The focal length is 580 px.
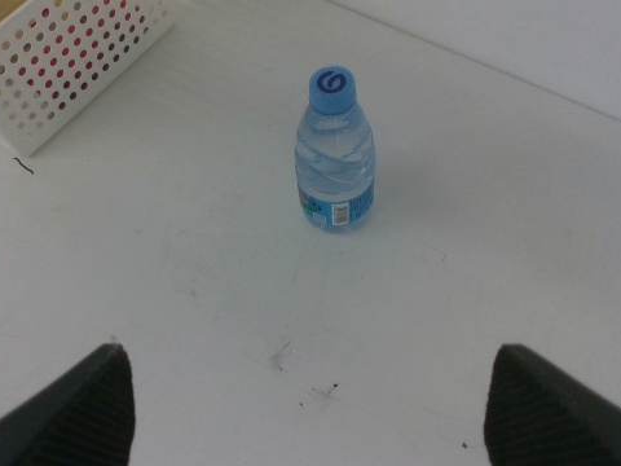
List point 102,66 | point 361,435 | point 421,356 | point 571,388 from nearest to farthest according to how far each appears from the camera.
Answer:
point 571,388, point 361,435, point 421,356, point 102,66

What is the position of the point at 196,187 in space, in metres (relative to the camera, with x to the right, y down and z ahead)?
(-0.112, -0.045, 0.565)

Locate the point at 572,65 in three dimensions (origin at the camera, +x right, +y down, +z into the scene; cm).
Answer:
(23.8, -15.3, 55.6)

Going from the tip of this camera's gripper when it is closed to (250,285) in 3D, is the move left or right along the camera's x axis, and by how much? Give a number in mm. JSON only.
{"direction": "left", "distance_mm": 52}

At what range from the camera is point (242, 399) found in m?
0.460

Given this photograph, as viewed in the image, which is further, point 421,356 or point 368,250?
point 368,250

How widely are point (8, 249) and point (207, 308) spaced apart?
8.07 inches

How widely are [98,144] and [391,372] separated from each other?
0.370 m

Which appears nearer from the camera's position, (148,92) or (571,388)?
(571,388)

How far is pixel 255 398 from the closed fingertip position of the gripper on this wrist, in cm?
35.8

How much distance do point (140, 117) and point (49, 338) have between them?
25.1cm

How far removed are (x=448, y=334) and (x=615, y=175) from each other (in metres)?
0.226

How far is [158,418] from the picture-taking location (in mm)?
454

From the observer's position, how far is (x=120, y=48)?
0.616m

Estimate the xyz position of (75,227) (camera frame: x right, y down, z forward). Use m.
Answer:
(-0.224, -0.006, 0.545)

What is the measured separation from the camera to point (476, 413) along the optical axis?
452mm

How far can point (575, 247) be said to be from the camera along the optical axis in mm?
521

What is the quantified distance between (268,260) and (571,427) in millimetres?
439

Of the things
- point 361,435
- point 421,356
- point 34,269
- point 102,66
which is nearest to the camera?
point 361,435

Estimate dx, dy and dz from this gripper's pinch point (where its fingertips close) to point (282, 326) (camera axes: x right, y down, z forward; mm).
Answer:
(-22, 46, 371)

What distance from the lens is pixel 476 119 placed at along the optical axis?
0.596m

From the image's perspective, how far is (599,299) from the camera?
1.630ft

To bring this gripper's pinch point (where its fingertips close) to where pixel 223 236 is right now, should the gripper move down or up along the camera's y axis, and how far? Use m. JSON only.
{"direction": "up", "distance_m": 0.030}

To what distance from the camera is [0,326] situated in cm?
49.6

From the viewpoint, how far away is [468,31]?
589mm

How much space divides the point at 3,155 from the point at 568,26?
1.822ft

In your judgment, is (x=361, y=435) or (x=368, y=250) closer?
(x=361, y=435)
